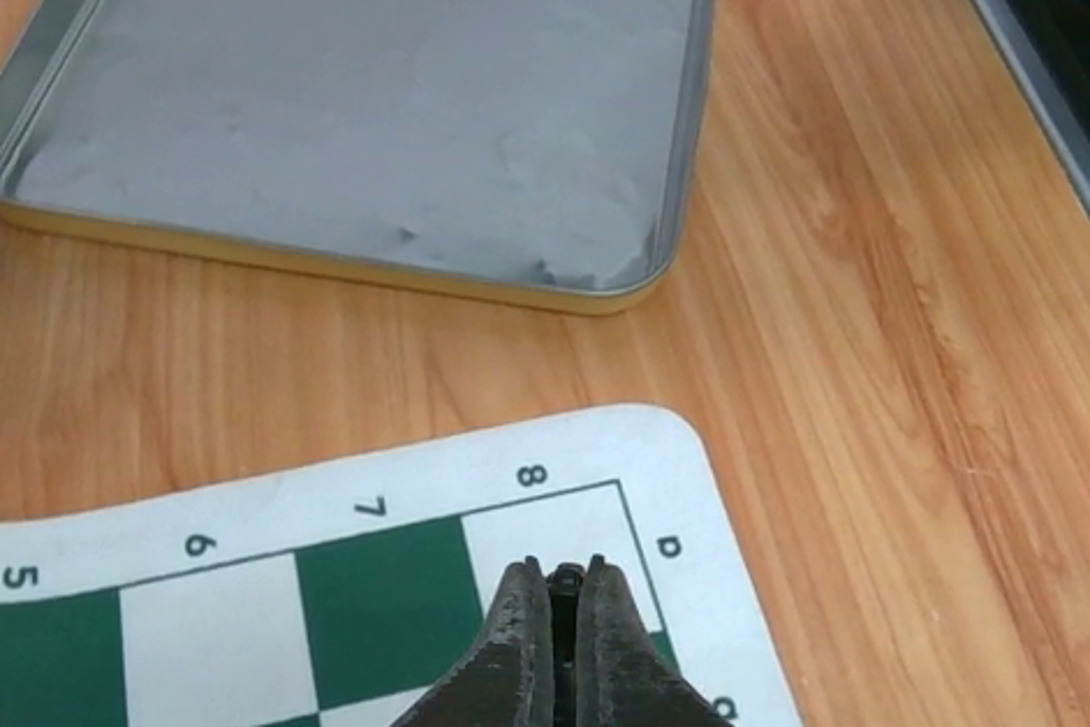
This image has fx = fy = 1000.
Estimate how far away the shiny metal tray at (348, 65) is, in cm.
27.6
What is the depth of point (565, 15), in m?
0.302
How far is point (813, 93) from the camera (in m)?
0.297
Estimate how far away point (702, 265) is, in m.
0.264
